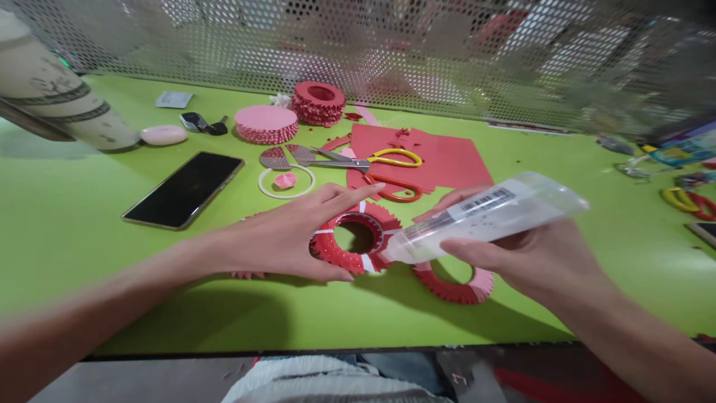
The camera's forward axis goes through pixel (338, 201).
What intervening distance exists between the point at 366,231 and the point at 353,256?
7.8 cm

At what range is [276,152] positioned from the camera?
0.358 metres

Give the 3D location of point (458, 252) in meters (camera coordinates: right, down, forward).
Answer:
(0.081, 0.046, 0.119)

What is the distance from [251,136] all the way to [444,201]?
33.5cm

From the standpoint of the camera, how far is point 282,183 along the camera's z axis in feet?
0.883

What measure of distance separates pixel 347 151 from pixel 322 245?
253mm

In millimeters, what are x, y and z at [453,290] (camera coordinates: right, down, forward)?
(143, 146, 219)

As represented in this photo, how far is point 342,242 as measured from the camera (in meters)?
0.242

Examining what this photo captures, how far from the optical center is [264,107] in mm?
336

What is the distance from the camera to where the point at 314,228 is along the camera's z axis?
0.537 feet

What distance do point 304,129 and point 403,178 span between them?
9.97 inches

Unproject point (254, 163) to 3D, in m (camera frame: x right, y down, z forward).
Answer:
(-0.143, -0.086, 0.303)

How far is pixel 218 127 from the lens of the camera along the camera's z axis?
33.8 centimetres

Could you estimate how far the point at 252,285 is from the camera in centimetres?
19.3

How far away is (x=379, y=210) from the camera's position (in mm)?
219

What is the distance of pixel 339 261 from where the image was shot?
176mm
